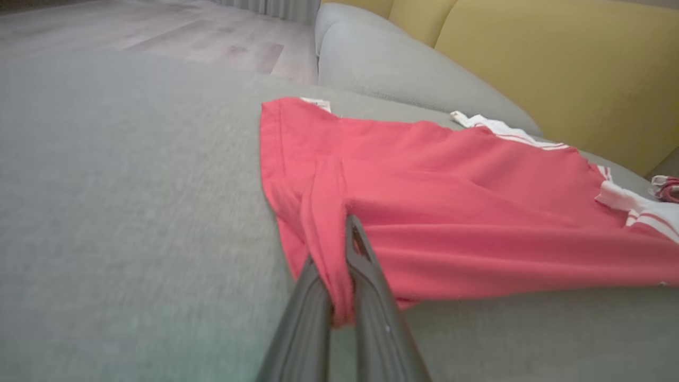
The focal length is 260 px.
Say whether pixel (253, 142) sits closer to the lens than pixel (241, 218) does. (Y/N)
N.

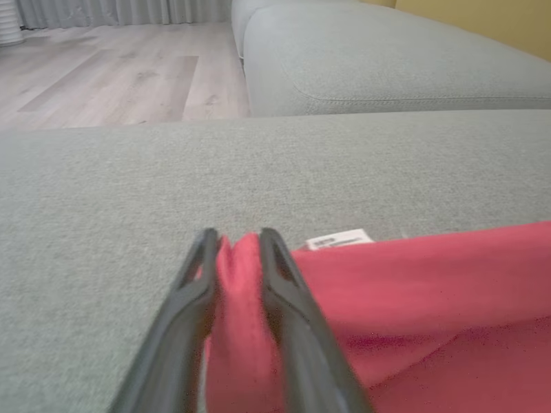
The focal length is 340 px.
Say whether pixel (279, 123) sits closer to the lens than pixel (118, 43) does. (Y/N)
Y.

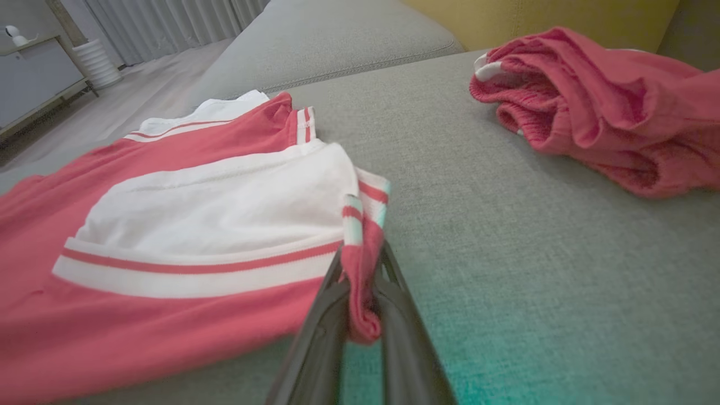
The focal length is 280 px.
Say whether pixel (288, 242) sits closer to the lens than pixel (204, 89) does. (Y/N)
Y.

